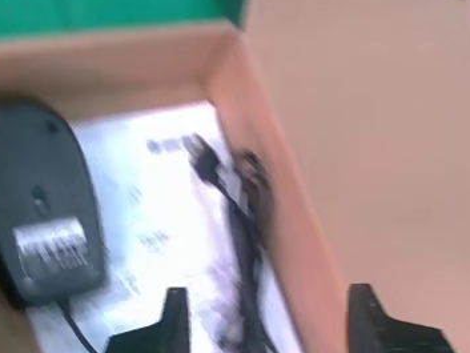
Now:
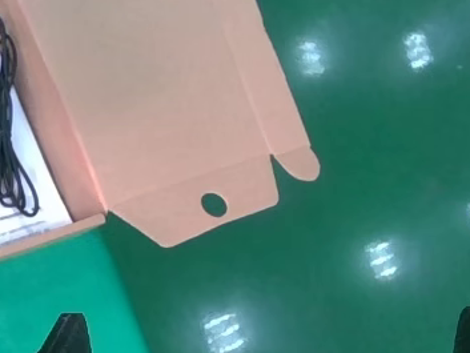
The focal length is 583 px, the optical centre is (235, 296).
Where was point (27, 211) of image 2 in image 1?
out of view
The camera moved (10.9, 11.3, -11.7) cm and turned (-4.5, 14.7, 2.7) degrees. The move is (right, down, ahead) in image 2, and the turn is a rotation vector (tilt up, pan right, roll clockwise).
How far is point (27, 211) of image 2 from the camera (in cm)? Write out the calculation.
Same point in image 1: out of view, so can't triangulate
Depth by eye ≈ 49.6 cm
